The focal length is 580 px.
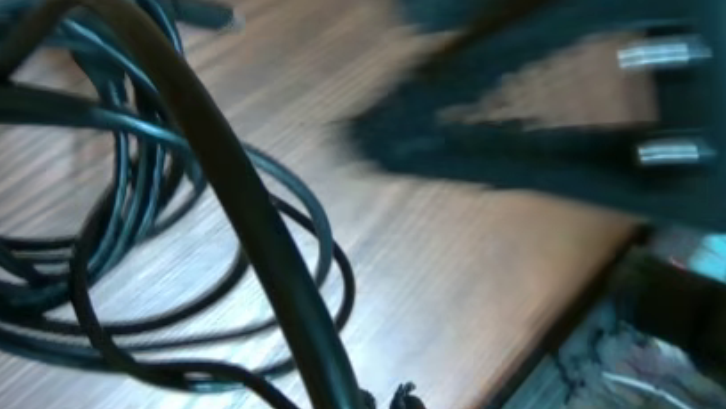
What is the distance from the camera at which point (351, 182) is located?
337mm

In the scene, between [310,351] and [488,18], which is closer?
[310,351]

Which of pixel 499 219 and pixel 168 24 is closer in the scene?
pixel 168 24

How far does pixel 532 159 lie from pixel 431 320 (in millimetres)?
291

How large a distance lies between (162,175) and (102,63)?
56mm

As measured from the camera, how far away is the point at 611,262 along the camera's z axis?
19.43 inches

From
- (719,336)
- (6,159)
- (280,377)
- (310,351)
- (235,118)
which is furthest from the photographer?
(719,336)

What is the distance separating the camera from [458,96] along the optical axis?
114 millimetres

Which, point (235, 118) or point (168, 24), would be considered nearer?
point (168, 24)

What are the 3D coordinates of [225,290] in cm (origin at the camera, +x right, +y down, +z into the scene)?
(-7.3, 4.6, 31.0)

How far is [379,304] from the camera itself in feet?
1.210

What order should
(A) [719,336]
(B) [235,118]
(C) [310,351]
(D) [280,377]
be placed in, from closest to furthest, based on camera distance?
(C) [310,351], (B) [235,118], (D) [280,377], (A) [719,336]

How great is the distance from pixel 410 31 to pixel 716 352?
0.955ft

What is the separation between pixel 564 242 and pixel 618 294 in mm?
65

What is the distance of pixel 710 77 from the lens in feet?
0.283

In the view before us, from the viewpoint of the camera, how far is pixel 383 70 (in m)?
0.332

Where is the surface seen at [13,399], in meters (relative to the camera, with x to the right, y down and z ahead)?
(-0.158, 0.088, 0.266)

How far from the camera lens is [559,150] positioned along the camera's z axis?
119mm

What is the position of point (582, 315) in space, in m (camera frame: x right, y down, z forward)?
(0.181, 0.091, 0.464)

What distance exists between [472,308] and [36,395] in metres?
0.272

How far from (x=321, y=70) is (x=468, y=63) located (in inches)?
8.49

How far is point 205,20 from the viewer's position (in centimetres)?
27.5

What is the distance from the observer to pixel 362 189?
1.122 feet
